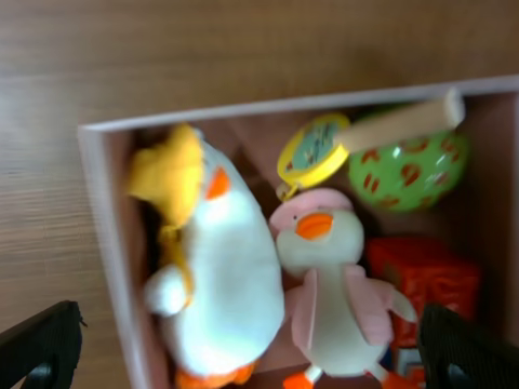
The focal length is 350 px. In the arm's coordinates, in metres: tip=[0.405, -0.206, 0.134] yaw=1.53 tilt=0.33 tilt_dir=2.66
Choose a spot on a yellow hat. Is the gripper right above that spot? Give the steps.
Yellow hat: at (165, 183)
Where the gripper would land: (225, 233)
Gap right in the image ≈ -0.029 m
Gap up in the image ≈ 0.027 m
Image right, in the arm's axes = (cos(yaw), sin(yaw)) = (cos(1.53), sin(1.53)) = (0.041, 0.999)
Image up, in the arm's axes = (-sin(yaw), cos(yaw)) = (-0.999, 0.041)
Move = gap right · image right + gap up · image up = -0.029 · (0.041, 0.999) + 0.027 · (-0.999, 0.041) = (-0.028, -0.028) m
New position = tip + move = (0.405, -0.206) + (-0.028, -0.028) = (0.377, -0.234) m
Length of the move = √((-0.028)² + (-0.028)²) = 0.040 m
Lined up (within 0.02 m)? 0.040 ≥ 0.02, so no
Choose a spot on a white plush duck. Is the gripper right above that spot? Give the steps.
White plush duck: at (213, 292)
Where the gripper would land: (225, 233)
Gap right in the image ≈ -0.007 m
Gap up in the image ≈ -0.025 m
Image right, in the arm's axes = (cos(yaw), sin(yaw)) = (cos(1.53), sin(1.53)) = (0.041, 0.999)
Image up, in the arm's axes = (-sin(yaw), cos(yaw)) = (-0.999, 0.041)
Move = gap right · image right + gap up · image up = -0.007 · (0.041, 0.999) + (-0.025) · (-0.999, 0.041) = (0.025, -0.008) m
New position = tip + move = (0.405, -0.206) + (0.025, -0.008) = (0.430, -0.214) m
Length of the move = √(0.025² + (-0.008)²) = 0.026 m
Lined up (within 0.02 m)? 0.026 ≥ 0.02, so no
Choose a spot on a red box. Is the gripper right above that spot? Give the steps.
Red box: at (413, 260)
Where the gripper would land: (225, 233)
Gap right in the image ≈ 0.103 m
Gap up in the image ≈ -0.017 m
Image right, in the arm's axes = (cos(yaw), sin(yaw)) = (cos(1.53), sin(1.53)) = (0.041, 0.999)
Image up, in the arm's axes = (-sin(yaw), cos(yaw)) = (-0.999, 0.041)
Move = gap right · image right + gap up · image up = 0.103 · (0.041, 0.999) + (-0.017) · (-0.999, 0.041) = (0.021, 0.102) m
New position = tip + move = (0.405, -0.206) + (0.021, 0.102) = (0.426, -0.104) m
Length of the move = √(0.021² + 0.102²) = 0.104 m
Lined up (within 0.02 m)? 0.104 ≥ 0.02, so no
